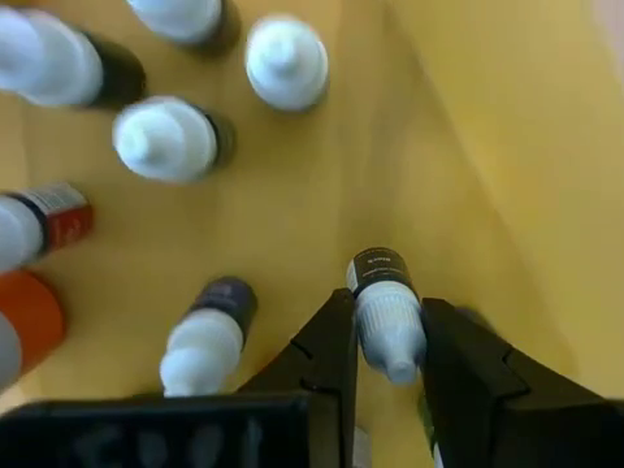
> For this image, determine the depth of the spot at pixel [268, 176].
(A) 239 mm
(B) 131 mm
B
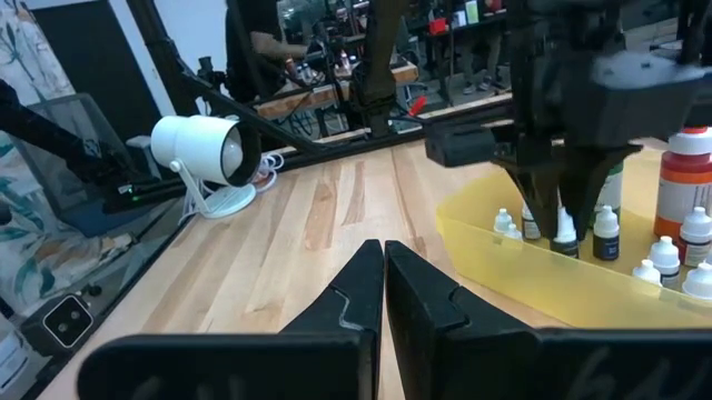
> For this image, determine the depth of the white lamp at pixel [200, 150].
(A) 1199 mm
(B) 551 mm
B
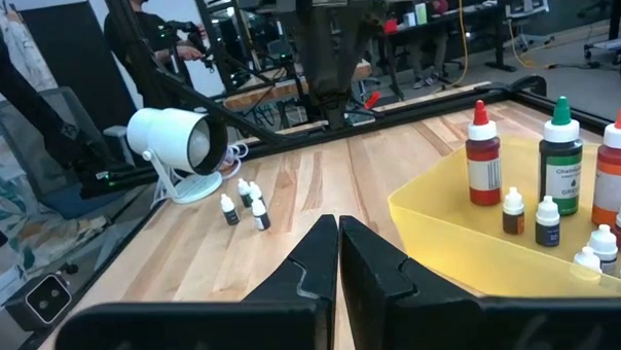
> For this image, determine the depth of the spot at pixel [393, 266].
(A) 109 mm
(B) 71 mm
B
